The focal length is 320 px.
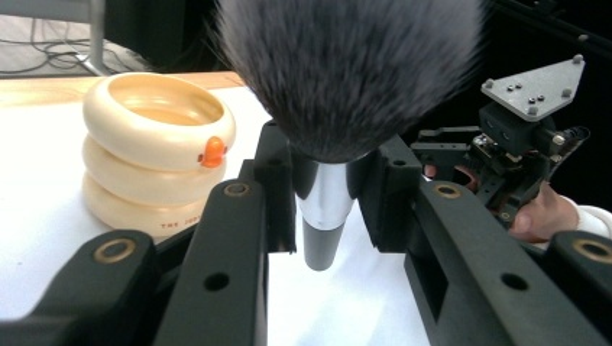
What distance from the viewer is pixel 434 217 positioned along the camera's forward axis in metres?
0.071

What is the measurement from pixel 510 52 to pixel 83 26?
2306 mm

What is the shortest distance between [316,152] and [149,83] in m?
0.216

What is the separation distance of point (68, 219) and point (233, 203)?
22.3 cm

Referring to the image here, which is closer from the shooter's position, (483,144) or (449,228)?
(449,228)

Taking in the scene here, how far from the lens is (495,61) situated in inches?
40.01

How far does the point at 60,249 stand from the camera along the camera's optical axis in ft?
0.688

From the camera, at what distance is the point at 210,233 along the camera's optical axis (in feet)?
0.211

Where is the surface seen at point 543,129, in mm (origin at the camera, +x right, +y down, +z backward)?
(184, -34, -242)

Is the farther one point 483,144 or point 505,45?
point 505,45

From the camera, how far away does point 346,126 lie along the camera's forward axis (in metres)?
0.072

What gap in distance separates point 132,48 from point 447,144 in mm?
2053

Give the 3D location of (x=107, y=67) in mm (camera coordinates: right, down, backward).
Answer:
(-1142, -608, -1799)

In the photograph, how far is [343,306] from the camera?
26.1 cm

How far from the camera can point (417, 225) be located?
84 millimetres

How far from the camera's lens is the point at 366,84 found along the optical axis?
64 millimetres

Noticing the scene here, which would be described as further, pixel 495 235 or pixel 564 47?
pixel 564 47

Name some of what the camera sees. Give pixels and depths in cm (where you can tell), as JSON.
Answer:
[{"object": "ferrule", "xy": [323, 199], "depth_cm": 10.1}, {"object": "bristles", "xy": [347, 65]}]
